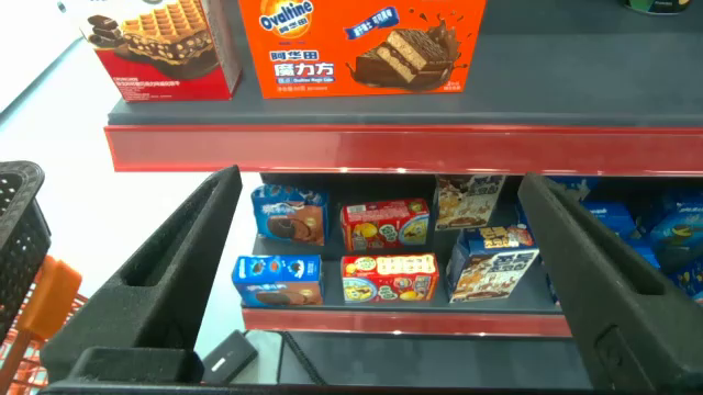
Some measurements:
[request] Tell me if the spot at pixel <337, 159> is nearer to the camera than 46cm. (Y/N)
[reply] Y
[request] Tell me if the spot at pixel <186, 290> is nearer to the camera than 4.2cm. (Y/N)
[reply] N
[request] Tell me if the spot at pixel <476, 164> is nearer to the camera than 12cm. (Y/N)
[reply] N
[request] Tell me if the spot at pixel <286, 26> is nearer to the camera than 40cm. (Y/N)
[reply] Y
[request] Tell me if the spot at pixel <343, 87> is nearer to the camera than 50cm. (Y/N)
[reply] Y
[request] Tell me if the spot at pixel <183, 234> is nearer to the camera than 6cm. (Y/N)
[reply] N
